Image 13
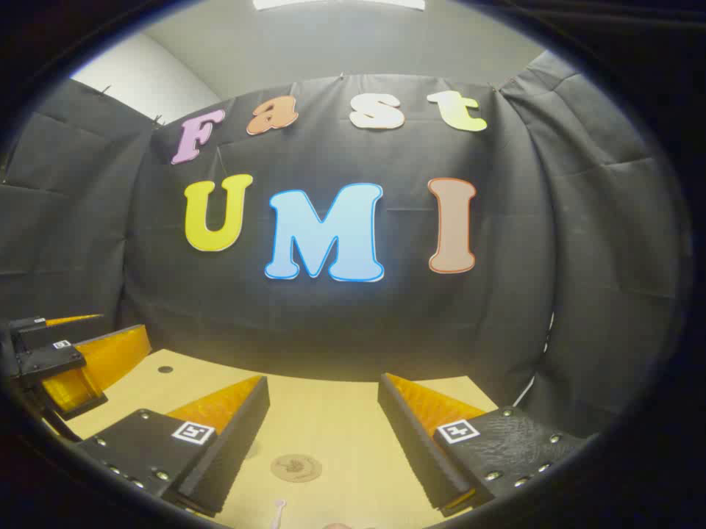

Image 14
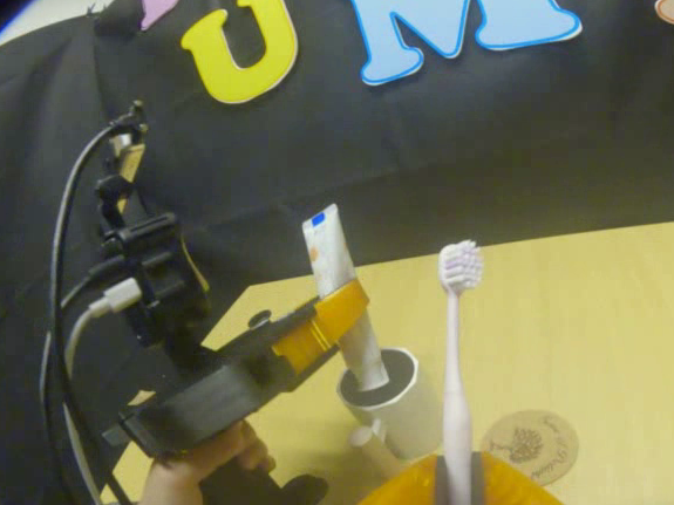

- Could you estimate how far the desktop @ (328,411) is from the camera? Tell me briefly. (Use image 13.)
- Estimated at 46.6 centimetres.
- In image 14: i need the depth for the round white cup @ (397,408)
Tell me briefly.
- Depth: 25.5 centimetres.
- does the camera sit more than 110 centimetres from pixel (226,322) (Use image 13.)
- no
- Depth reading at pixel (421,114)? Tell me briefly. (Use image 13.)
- Estimated at 66.4 centimetres.
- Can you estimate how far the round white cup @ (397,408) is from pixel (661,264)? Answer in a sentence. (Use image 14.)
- It's about 43.1 centimetres.
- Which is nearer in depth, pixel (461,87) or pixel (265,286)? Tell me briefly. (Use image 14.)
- pixel (461,87)
